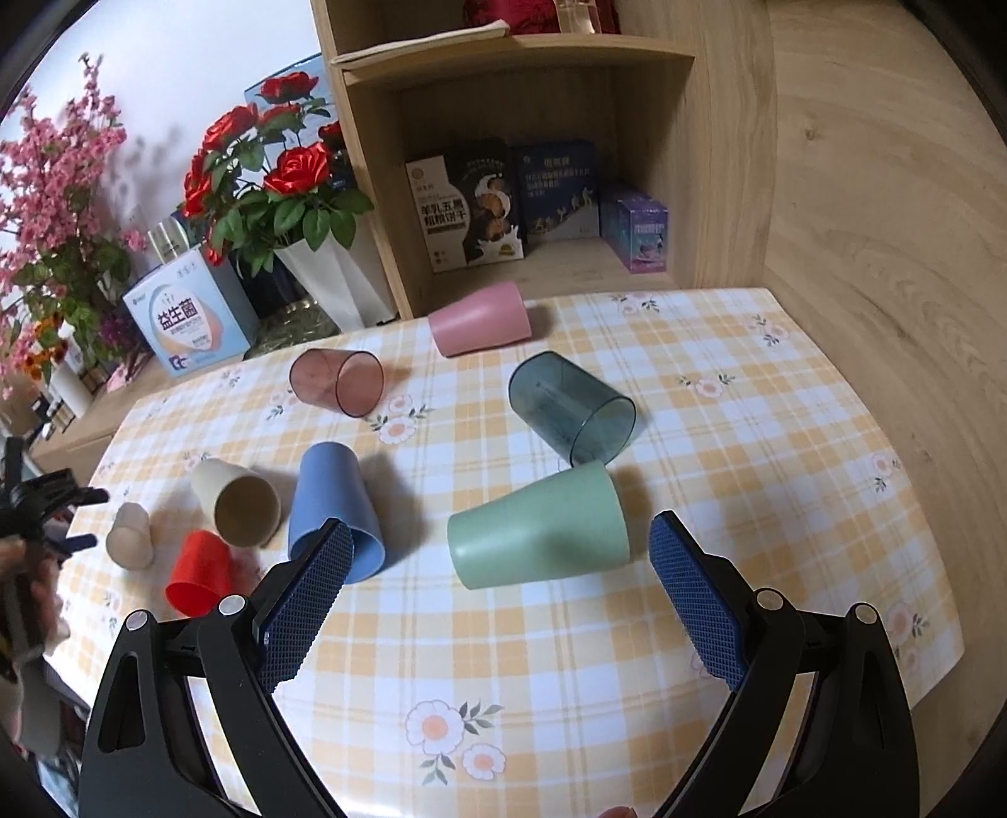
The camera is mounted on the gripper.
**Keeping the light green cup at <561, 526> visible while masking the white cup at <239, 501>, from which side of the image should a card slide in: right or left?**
Left

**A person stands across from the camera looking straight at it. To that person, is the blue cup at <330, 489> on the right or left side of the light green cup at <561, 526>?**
Right

